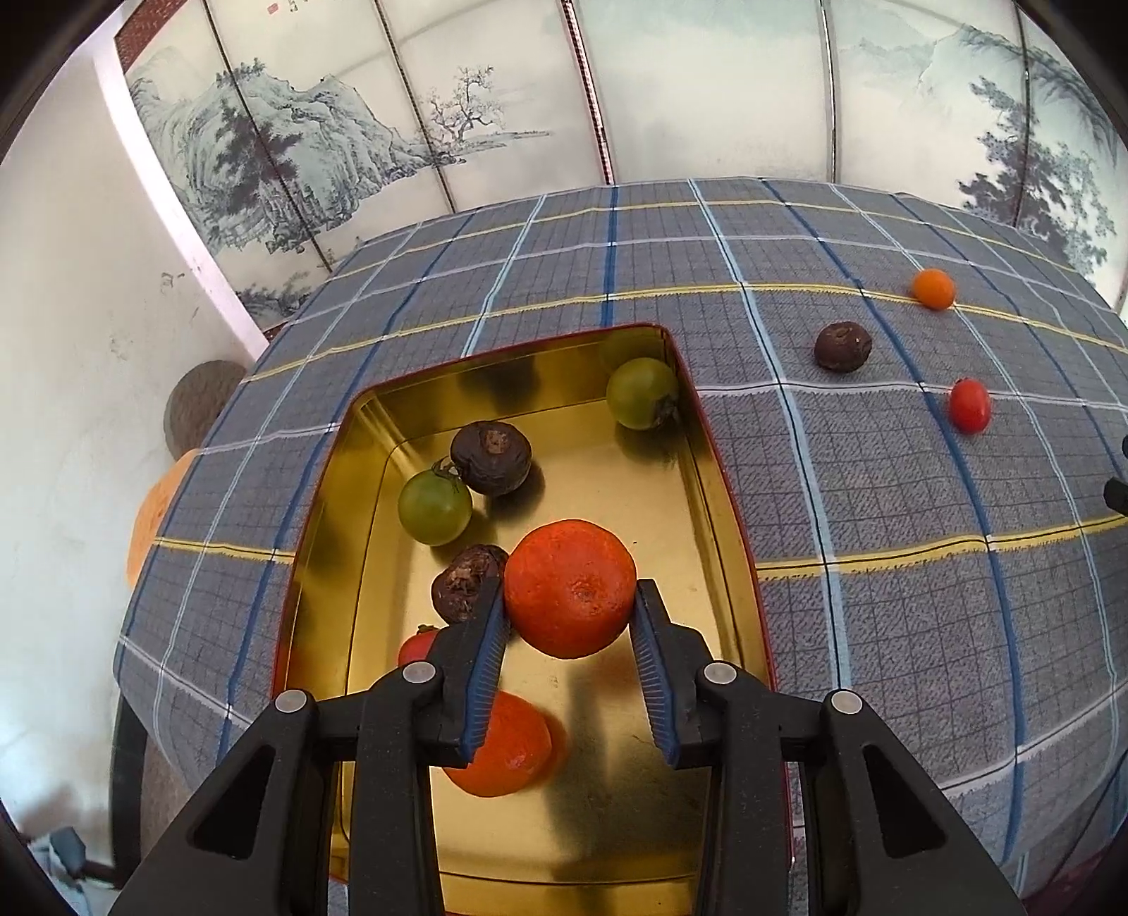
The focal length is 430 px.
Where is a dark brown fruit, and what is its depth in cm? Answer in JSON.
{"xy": [456, 586], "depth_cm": 16.4}
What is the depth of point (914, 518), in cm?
15.6
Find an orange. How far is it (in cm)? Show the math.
Pixel: (569, 573)
Endpoints: (569, 520), (569, 658)
Apparent size = 658 - 520 = 138 px
Physical size ~ 3.7 cm
Depth = focal length * physical size / apparent size = 430 * 3.7 / 138 = 11.5 cm
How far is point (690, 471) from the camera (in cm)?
19.8
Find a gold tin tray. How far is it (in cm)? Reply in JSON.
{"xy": [605, 838], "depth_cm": 11.5}
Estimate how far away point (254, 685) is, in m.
0.176
